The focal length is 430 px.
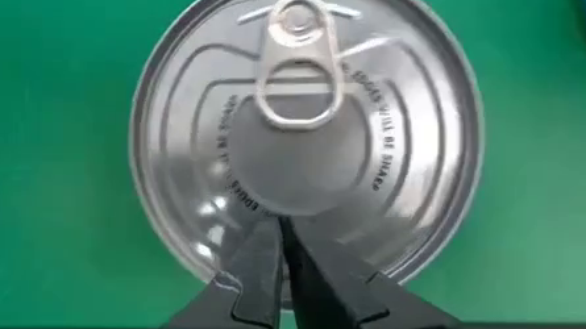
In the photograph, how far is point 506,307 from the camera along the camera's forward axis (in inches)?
5.51

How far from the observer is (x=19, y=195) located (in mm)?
141

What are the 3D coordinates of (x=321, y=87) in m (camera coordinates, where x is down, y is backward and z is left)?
(-0.022, -0.122, -0.008)

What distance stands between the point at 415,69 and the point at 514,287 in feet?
0.245

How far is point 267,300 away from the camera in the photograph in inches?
2.58

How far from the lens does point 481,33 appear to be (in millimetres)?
133

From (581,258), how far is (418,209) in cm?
5.4

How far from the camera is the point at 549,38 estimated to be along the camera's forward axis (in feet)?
0.435

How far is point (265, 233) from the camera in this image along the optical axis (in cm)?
9.4

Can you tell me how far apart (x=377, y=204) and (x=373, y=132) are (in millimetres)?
21

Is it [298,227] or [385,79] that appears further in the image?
[385,79]

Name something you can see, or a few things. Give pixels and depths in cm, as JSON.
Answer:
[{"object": "silver-lidded can", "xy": [307, 117], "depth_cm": 12.2}]

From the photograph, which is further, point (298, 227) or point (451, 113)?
point (451, 113)

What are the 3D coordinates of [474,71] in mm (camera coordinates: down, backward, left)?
(-28, -134, -54)

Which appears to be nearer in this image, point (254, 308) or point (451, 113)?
point (254, 308)

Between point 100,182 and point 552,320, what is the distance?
15.1 cm

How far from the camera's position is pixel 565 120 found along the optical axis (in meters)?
0.134

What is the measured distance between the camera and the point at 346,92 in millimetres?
122
